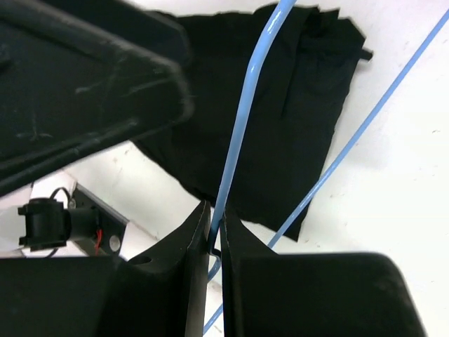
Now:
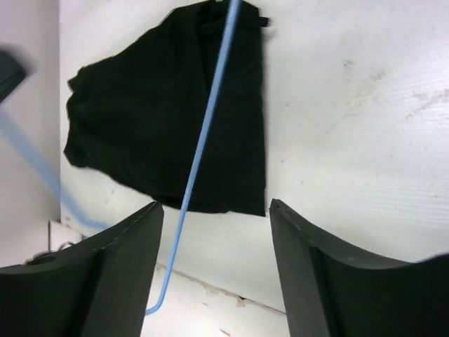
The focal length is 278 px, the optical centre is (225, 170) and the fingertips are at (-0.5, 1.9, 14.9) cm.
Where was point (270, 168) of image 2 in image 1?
[316, 200]
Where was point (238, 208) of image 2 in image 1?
[271, 226]
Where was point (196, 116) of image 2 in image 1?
[261, 124]
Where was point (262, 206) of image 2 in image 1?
[297, 234]
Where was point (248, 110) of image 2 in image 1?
[319, 140]
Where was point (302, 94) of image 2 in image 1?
[377, 141]
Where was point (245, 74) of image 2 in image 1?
[328, 106]
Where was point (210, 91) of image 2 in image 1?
[287, 106]
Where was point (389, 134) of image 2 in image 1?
out of view
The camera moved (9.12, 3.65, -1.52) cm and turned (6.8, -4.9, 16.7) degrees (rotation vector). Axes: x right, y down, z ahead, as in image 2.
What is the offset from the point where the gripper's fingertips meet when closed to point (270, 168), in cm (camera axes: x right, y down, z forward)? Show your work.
In image 1: (316, 200)
Lens distortion: small
Corrected for the turn = (316, 200) rotated by (-6.8, 4.9, -16.7) degrees = (354, 202)
Shift in x = 354 - 270 = 84 px
Pixels from centre = 354 - 225 = 129 px
Depth = (focal length * move right - pixels from centre * move ahead) / shift = (278 * 9.12 - 129 * (-1.52)) / 84 = (2535.36 - (-196.08)) / 84 = 2731.44 / 84 = 32.5 cm
Right of the camera = (x - centre x) * depth / focal length = (270 - 225) * 32.5 / 278 = 5.3 cm
Down from the camera = (y - centre y) * depth / focal length = (168 - 170) * 32.5 / 278 = -0.2 cm
Offset = (right, down, depth) - fingertips = (5.3, -0.2, 32.5) - (-0.5, 1.9, 14.9) = (5.8, -2.1, 17.6) cm
Between the fingers? no
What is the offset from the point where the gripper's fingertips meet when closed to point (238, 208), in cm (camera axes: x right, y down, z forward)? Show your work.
In image 1: (271, 226)
Lens distortion: small
Corrected for the turn = (271, 226) rotated by (-6.8, 4.9, -16.7) degrees = (317, 242)
Shift in x = 317 - 238 = 79 px
Pixels from centre = 317 - 225 = 92 px
Depth = (focal length * move right - pixels from centre * move ahead) / shift = (278 * 9.12 - 92 * (-1.52)) / 79 = (2535.36 - (-139.84)) / 79 = 2675.2 / 79 = 33.9 cm
Right of the camera = (x - centre x) * depth / focal length = (238 - 225) * 33.9 / 278 = 1.6 cm
Down from the camera = (y - centre y) * depth / focal length = (208 - 170) * 33.9 / 278 = 4.6 cm
Offset = (right, down, depth) - fingertips = (1.6, 4.6, 33.9) - (-0.5, 1.9, 14.9) = (2.1, 2.7, 19.0) cm
Between the fingers? no
